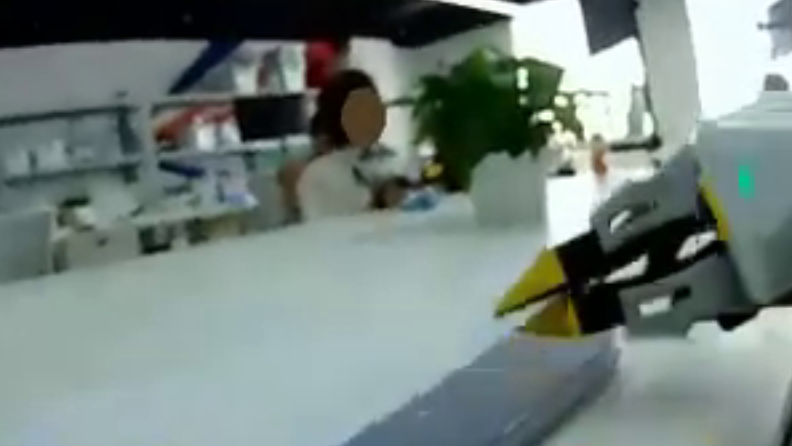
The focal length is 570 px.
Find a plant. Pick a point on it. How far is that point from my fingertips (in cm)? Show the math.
Where the fingertips would meet: at (350, 443), depth ≈ 12.4 cm
Plant: at (502, 105), depth ≈ 92.1 cm
Ahead = object depth - fingertip depth = 92.1 - 12.4 = 79.7 cm
Right of the fingertips ≈ 24.2 cm
Down from the fingertips ≈ -25.2 cm
Distance = sqrt(ahead^2 + right^2 + down^2) = sqrt(79.7^2 + 24.2^2 + (-25.2)^2) = 87.0 cm
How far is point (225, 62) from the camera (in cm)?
573.9
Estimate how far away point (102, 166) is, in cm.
501.0
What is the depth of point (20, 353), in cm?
48.2
